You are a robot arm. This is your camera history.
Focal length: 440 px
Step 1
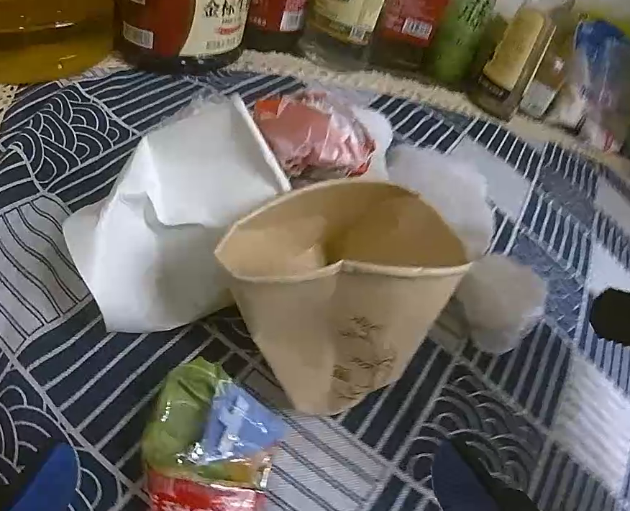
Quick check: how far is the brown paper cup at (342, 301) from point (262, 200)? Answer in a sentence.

The 3D distance between the brown paper cup at (342, 301) and point (262, 200) comes to 4.6 cm.

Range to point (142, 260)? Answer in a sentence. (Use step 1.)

Point (142, 260) appears at a camera distance of 15.4 cm.

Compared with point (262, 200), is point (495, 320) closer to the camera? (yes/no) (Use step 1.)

no

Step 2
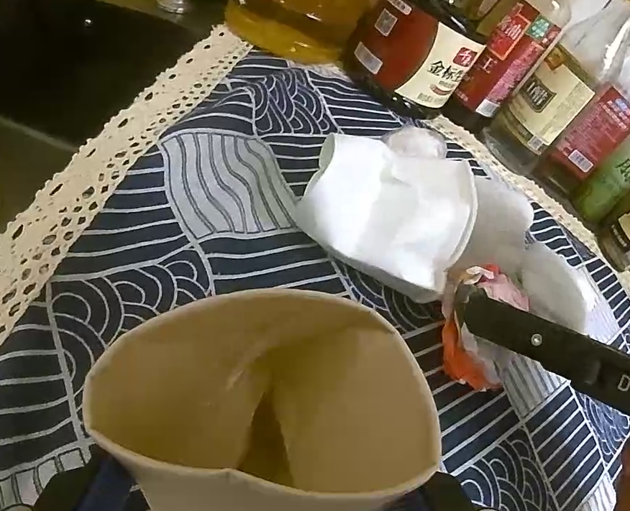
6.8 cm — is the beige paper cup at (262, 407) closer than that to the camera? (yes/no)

no

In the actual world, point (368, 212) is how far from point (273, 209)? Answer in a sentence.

Point (368, 212) and point (273, 209) sit about 5.9 cm from each other.

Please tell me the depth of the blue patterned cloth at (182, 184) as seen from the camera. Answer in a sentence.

From the lens, the blue patterned cloth at (182, 184) is about 22.4 cm away.

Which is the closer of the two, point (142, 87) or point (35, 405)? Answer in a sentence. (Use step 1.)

Comparing point (142, 87) with point (35, 405), the nearer to the camera is point (35, 405).

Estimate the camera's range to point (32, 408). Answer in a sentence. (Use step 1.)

Point (32, 408) has a depth from the camera of 14.1 cm.

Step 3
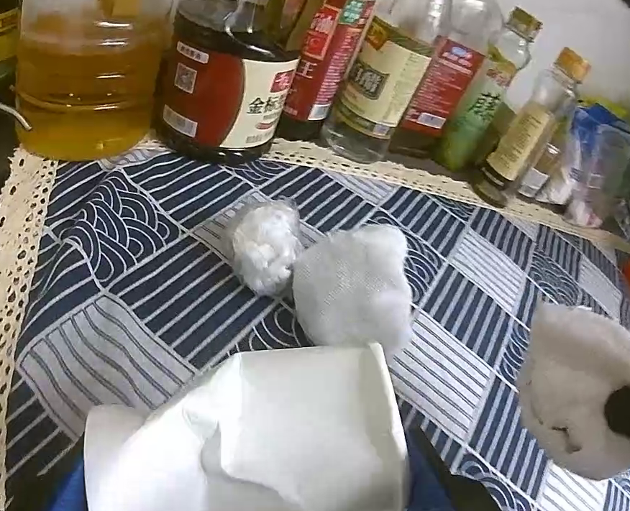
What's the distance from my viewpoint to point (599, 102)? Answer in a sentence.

Point (599, 102) is at a depth of 50.2 cm.

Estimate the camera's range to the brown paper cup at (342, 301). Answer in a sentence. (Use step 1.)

In camera coordinates, the brown paper cup at (342, 301) has a depth of 13.9 cm.

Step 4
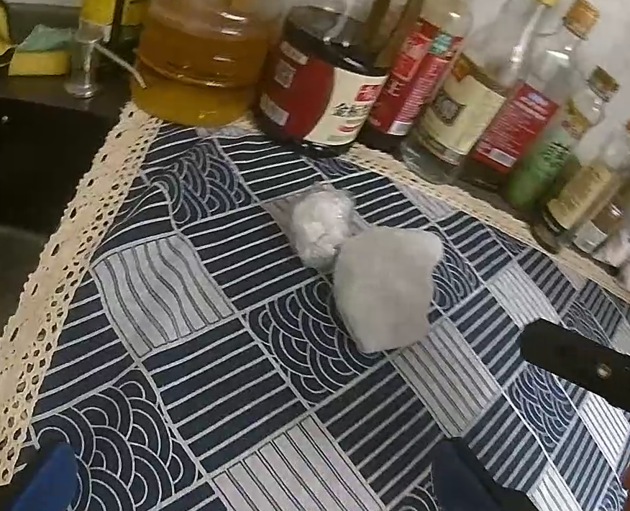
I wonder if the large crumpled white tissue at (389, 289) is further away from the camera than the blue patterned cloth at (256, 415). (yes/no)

yes

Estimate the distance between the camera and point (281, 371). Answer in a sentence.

In this image, the depth of point (281, 371) is roughly 26.1 cm.

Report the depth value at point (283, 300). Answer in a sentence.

The camera is separated from point (283, 300) by 29.4 cm.

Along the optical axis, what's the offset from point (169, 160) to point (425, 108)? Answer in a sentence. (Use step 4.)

With point (169, 160) set to zero depth, point (425, 108) sits at 8.6 cm.

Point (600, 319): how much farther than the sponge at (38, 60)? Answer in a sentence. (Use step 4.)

The depth offset of point (600, 319) relative to the sponge at (38, 60) is 10.9 cm.

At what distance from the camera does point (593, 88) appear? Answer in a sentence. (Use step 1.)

Measured from the camera, point (593, 88) is 45.2 cm away.

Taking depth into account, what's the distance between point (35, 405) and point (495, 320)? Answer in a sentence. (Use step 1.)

distance from point (35, 405) to point (495, 320) is roughly 21.3 cm

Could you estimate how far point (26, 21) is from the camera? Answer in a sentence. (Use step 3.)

Point (26, 21) appears at a camera distance of 21.8 cm.

